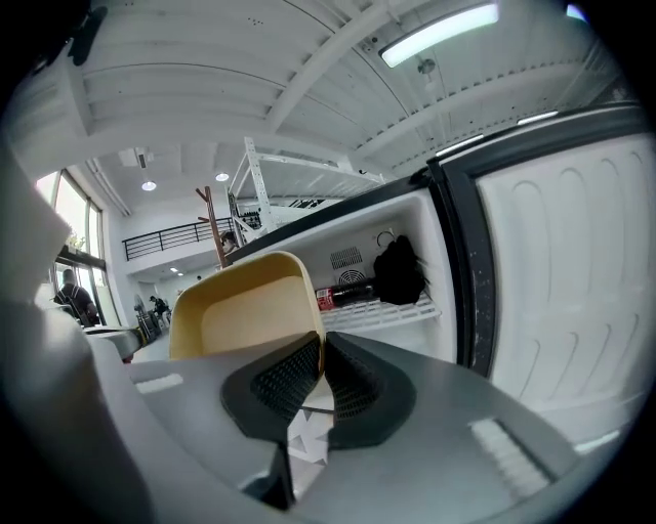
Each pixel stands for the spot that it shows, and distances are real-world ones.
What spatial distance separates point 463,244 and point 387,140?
3.106m

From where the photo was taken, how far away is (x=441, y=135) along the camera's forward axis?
2291mm

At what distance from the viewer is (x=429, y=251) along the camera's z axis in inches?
8.40

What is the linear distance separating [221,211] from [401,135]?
598.9 cm

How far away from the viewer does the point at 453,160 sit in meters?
0.115

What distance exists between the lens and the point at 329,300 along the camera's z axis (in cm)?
38.6

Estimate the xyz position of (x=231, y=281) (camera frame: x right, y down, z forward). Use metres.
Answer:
(-0.106, 0.027, 0.155)

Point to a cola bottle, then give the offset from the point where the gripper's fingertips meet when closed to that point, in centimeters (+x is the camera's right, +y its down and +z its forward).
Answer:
(349, 296), offset (6.3, 4.4, 27.2)

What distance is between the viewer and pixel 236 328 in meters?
0.154

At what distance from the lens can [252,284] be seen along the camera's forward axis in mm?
157

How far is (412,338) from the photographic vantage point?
399 millimetres

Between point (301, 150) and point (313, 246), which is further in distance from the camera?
point (301, 150)

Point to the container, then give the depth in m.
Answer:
(244, 312), 0.157 m

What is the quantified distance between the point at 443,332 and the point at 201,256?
640.3 cm

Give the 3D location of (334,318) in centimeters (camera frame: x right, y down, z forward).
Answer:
(1.9, 14.7, 35.5)

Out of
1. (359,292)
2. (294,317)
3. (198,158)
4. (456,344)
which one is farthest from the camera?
(198,158)

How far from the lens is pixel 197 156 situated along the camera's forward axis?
2.736m

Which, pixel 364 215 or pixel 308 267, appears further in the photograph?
pixel 308 267

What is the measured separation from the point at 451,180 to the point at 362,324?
10.86 inches
